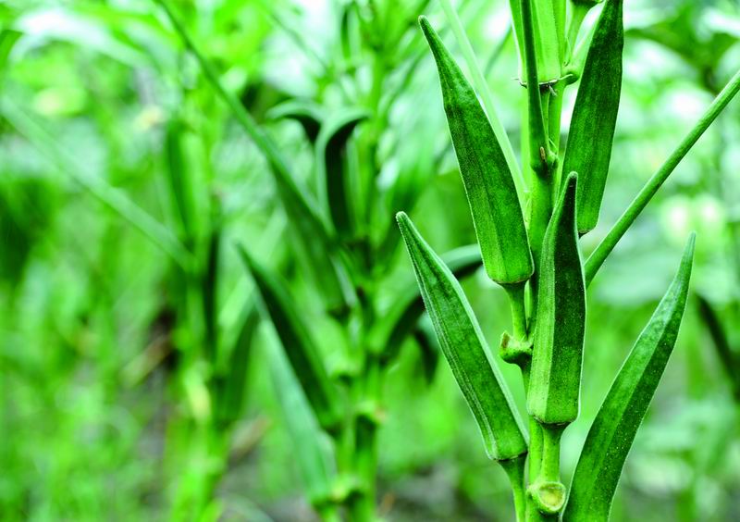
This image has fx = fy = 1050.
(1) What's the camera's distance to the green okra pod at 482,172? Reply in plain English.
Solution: The depth is 47.0cm.
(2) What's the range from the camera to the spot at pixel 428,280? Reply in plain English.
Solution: 48.6cm.
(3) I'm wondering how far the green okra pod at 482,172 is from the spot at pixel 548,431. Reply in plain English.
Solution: My estimate is 11.8cm.
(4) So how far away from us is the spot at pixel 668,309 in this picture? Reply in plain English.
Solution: Somewhere near 46.9cm.
